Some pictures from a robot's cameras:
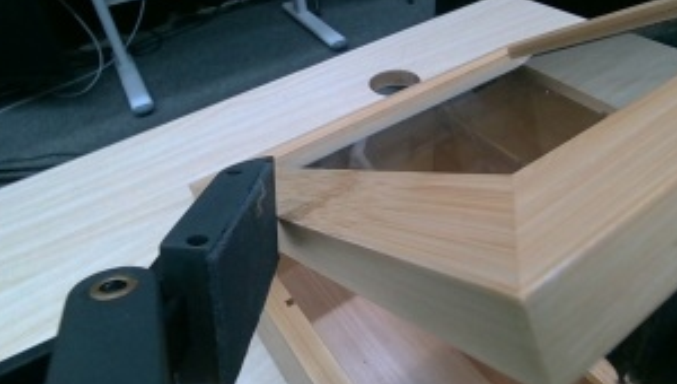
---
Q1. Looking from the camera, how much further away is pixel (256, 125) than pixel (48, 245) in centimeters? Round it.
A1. 9 centimeters

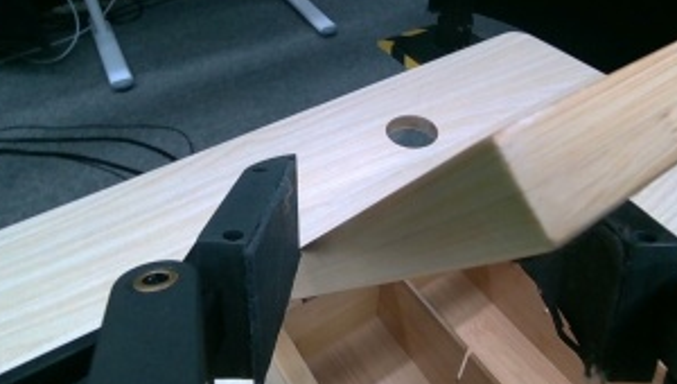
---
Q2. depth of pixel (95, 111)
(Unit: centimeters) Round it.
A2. 159 centimeters

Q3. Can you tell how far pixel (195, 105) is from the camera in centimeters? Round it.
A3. 161 centimeters

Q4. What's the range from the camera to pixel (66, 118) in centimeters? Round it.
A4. 157 centimeters

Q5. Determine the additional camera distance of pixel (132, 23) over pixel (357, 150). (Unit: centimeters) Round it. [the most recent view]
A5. 156 centimeters

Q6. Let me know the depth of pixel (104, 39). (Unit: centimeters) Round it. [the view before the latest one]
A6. 224 centimeters

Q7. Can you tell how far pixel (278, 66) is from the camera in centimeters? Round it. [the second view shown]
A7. 179 centimeters

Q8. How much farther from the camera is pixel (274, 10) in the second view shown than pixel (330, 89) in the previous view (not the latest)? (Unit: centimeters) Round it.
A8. 164 centimeters

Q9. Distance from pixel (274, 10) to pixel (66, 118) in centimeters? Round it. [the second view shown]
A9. 97 centimeters

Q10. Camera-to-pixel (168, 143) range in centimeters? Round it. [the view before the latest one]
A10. 44 centimeters

